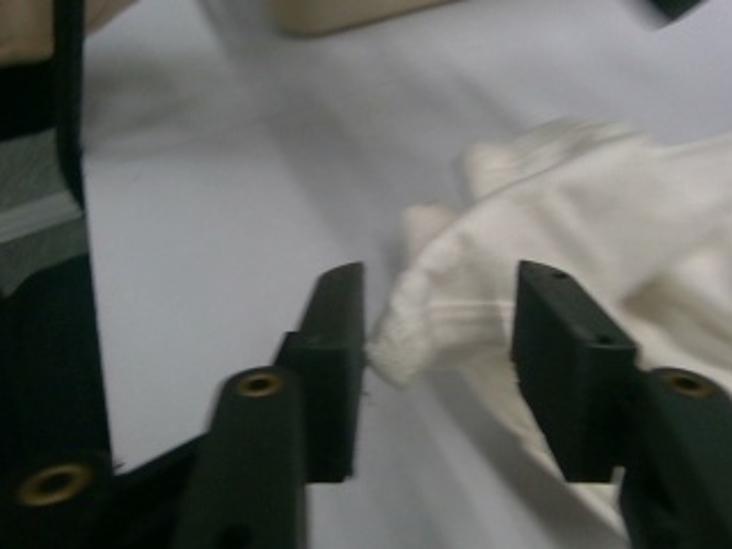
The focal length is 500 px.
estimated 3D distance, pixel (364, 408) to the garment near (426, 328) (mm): 44
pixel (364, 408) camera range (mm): 162
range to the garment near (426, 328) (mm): 134
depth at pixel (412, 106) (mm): 257
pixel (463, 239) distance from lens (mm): 151
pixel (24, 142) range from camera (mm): 1329
